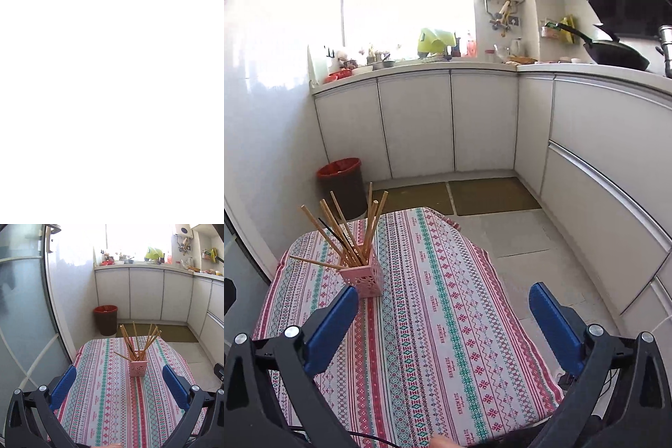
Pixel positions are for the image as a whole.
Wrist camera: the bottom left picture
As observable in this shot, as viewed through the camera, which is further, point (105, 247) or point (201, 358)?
point (105, 247)

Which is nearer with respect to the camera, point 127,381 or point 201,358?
point 127,381

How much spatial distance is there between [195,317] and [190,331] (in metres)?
0.250

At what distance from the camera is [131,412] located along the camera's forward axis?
12.11 inches

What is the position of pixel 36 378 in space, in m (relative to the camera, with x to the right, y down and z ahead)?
(-0.291, 0.157, 0.304)

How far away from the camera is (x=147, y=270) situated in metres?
0.975

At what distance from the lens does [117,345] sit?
0.645 metres

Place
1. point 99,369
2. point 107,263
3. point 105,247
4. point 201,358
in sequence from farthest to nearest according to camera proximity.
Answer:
point 105,247 → point 107,263 → point 201,358 → point 99,369

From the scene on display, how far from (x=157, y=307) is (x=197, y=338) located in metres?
0.644

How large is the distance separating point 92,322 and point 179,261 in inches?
66.30

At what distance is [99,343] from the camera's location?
0.683 meters

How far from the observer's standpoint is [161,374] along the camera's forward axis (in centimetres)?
43.1

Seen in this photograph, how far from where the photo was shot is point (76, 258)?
0.671 m

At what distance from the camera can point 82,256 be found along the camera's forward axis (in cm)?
75.3

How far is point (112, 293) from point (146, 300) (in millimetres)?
427

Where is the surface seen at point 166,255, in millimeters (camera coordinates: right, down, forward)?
(858, -1337, 1188)

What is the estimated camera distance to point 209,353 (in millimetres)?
697
